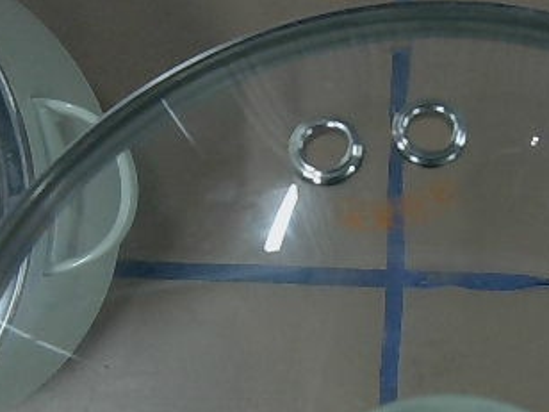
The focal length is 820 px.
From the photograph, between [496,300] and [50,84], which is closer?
[50,84]

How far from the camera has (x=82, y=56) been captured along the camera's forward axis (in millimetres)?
477

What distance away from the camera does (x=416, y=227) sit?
0.431 meters

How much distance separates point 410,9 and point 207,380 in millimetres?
305

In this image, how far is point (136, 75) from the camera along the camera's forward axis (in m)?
0.474

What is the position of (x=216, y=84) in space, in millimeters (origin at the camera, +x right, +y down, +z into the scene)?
(-13, -28, 203)

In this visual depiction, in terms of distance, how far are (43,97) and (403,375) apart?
0.234 metres

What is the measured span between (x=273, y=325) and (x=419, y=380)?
0.288ft

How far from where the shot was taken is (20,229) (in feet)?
0.638

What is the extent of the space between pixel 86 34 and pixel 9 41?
110 millimetres

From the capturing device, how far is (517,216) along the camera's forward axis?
0.424m

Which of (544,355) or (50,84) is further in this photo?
(544,355)

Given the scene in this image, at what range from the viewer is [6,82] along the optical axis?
0.349 m

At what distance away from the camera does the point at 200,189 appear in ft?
1.463

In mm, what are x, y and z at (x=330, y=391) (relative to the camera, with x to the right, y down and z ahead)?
(30, 103, 452)

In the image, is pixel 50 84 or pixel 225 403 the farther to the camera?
pixel 225 403

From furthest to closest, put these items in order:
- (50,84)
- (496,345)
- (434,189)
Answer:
(496,345)
(434,189)
(50,84)

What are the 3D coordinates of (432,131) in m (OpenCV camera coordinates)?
(0.052, -0.025, 0.271)

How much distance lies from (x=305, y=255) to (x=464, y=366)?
110 millimetres

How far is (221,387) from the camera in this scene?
457 millimetres

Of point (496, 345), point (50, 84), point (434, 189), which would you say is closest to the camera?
point (50, 84)

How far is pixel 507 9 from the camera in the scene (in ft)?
0.636

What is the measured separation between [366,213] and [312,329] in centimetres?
7.5
